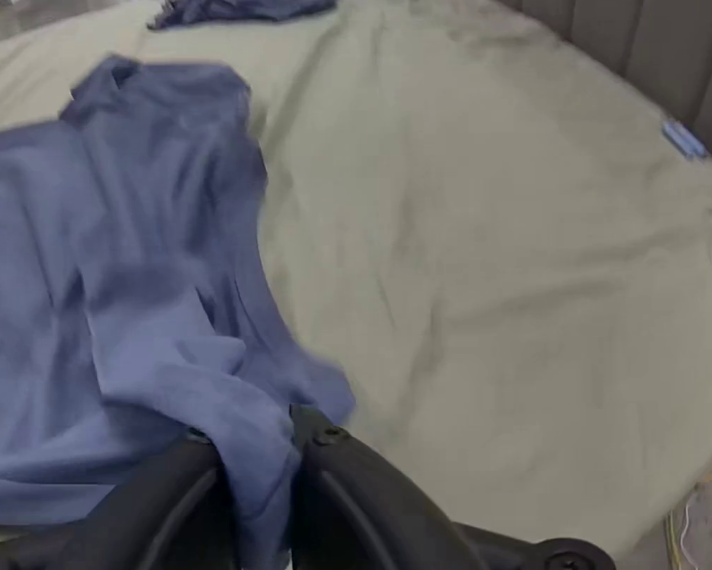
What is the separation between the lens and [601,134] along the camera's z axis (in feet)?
1.385

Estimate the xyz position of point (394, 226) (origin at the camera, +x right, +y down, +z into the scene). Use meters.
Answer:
(0.028, -0.041, 0.289)

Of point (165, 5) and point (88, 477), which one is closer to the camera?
point (88, 477)

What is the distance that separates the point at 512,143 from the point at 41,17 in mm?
4565

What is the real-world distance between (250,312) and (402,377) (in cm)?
9.0

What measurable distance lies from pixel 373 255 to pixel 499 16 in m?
0.751

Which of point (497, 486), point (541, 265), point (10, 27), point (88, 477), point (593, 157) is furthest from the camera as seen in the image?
point (10, 27)

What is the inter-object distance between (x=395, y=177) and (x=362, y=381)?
0.179m

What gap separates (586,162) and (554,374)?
0.265 metres

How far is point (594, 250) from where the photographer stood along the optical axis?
298 millimetres

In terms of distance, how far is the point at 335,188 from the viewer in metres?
0.308

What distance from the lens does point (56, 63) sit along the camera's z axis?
18.39 inches

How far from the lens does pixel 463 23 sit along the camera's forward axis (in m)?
0.633

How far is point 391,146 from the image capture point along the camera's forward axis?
1.155 ft

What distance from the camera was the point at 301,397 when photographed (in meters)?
0.177

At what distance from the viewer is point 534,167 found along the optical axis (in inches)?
14.07

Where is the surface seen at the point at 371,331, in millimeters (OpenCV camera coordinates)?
(10, 27, 235)

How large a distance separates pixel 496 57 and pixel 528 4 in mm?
370

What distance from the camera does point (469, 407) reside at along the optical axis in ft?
0.696

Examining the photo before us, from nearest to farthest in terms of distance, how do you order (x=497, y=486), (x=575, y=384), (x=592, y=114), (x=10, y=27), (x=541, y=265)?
(x=497, y=486) → (x=575, y=384) → (x=541, y=265) → (x=592, y=114) → (x=10, y=27)

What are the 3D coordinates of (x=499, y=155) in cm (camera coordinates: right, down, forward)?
(14.2, -12.0, 36.2)

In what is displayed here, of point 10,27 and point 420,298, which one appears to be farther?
point 10,27

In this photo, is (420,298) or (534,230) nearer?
(420,298)
